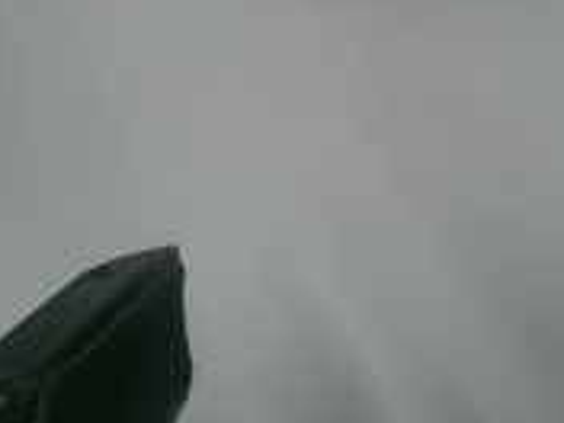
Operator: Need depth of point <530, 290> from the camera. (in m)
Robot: About 0.162 meters.
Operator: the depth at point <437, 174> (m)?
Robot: About 0.186 meters.
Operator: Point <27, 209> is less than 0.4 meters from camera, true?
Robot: Yes.
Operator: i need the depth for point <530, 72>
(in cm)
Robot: About 20.1 centimeters.
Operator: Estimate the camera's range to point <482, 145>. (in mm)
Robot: About 188 millimeters.
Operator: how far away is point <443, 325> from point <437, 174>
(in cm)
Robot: About 4.5 centimeters.
